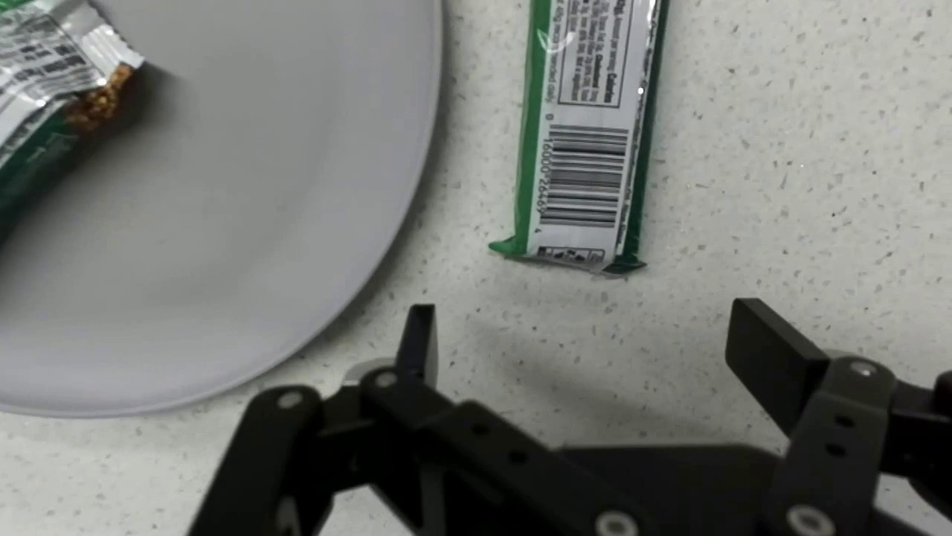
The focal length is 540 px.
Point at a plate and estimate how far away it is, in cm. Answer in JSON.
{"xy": [297, 193], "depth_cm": 19.2}
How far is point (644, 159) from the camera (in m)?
0.173
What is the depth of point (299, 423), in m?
0.098
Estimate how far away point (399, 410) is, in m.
0.101
